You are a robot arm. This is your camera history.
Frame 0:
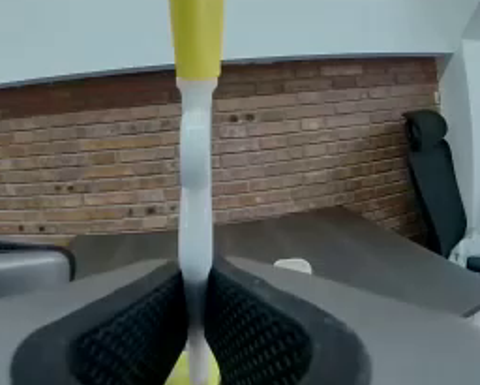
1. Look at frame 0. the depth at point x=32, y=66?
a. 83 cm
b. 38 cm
a. 83 cm
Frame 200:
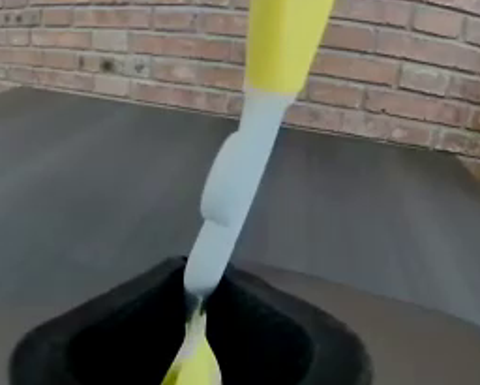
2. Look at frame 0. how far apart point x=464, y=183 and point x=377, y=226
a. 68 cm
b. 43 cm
a. 68 cm
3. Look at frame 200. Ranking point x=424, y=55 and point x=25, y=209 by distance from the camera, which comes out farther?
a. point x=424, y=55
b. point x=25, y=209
a. point x=424, y=55
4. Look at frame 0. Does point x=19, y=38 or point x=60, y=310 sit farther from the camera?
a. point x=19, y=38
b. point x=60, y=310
a. point x=19, y=38
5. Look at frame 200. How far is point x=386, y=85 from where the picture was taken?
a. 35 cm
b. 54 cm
b. 54 cm
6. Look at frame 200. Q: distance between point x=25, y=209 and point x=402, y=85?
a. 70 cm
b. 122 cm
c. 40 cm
a. 70 cm
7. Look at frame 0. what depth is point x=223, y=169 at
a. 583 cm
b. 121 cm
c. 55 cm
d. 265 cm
b. 121 cm
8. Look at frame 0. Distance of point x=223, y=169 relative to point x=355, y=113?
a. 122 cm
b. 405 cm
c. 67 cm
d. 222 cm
c. 67 cm
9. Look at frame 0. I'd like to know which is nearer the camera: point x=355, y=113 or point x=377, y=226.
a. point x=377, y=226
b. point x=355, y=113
a. point x=377, y=226
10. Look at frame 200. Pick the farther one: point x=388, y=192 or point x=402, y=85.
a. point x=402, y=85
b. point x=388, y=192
a. point x=402, y=85
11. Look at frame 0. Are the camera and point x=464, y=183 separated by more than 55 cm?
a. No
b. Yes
b. Yes
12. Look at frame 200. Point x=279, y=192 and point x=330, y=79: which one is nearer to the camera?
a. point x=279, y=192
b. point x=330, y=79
a. point x=279, y=192
